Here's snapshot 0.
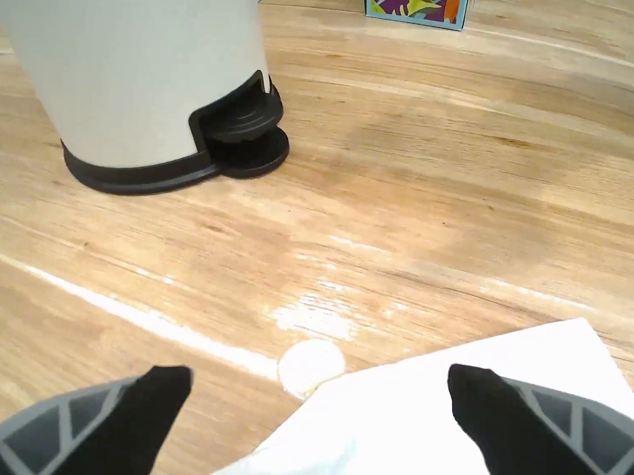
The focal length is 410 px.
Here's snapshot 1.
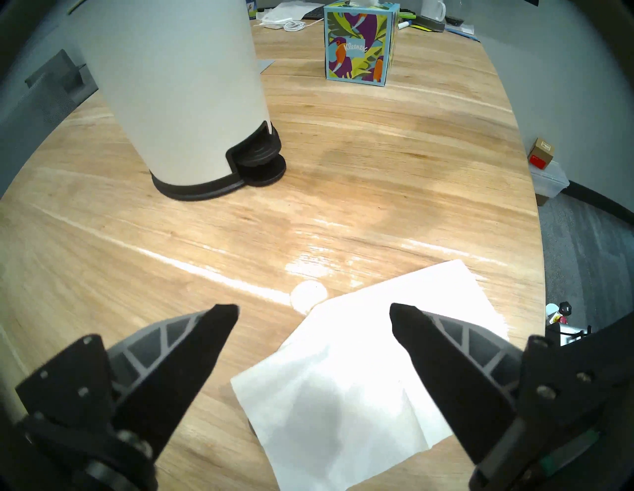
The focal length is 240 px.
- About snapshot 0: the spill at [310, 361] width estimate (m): 0.033
